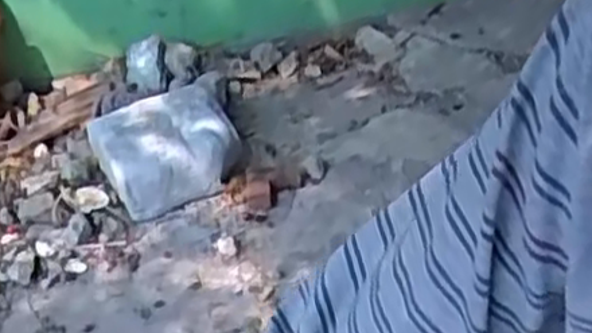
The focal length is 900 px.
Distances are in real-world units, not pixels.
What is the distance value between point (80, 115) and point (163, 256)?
0.358m

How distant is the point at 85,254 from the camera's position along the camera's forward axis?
1.434m

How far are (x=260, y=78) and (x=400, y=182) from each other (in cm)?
41.0

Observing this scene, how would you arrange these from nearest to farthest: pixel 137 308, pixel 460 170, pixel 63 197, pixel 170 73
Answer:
pixel 460 170, pixel 137 308, pixel 63 197, pixel 170 73

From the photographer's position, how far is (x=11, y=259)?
4.659 feet

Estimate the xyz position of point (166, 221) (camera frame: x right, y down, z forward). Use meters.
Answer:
(-0.218, 0.093, 1.503)

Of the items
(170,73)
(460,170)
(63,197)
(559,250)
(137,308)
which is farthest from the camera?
(170,73)

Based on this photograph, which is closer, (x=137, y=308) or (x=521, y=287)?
(x=521, y=287)

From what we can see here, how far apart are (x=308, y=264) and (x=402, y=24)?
69.2 cm

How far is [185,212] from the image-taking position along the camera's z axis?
1.511 metres

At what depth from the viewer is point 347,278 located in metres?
0.462

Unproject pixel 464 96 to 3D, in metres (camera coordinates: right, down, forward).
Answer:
(0.319, -0.132, 1.703)

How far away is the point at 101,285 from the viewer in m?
1.399

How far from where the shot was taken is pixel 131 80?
1.711 m

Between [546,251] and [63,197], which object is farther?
[63,197]

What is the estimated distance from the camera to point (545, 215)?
1.096ft

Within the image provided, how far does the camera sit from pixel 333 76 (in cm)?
183.2

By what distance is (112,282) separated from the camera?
140.6 cm

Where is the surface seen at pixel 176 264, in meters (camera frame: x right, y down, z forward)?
(-0.190, 0.156, 1.427)

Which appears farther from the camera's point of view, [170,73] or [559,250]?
[170,73]

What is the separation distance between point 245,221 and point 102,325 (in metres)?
0.294

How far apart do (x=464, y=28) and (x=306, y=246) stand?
2.300ft

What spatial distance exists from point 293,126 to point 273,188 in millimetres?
206
